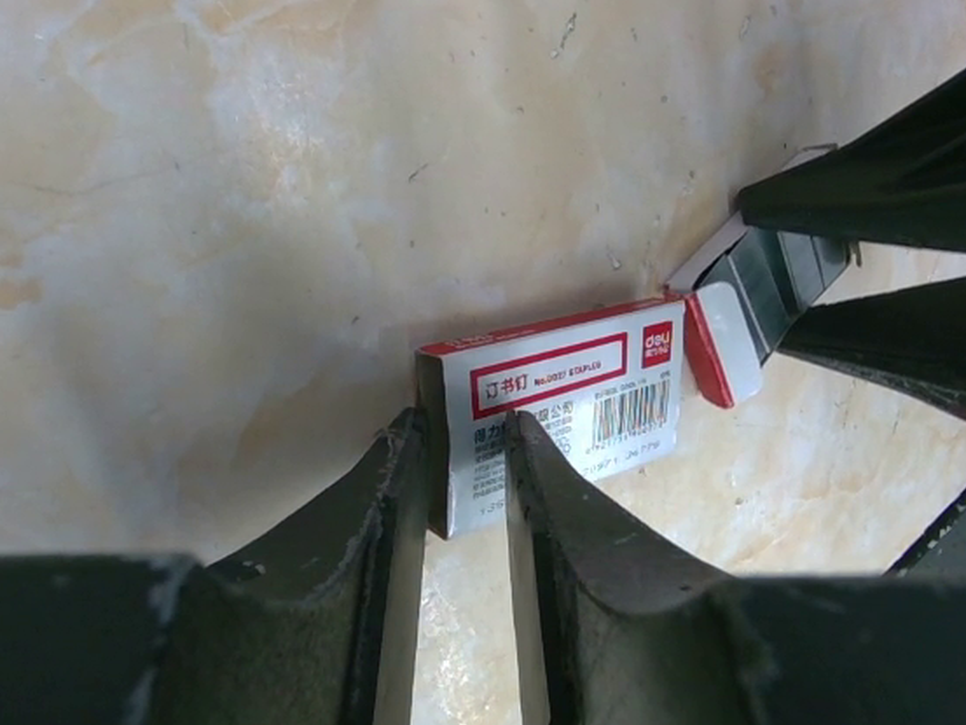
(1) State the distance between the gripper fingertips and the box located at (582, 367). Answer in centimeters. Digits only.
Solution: 3.0
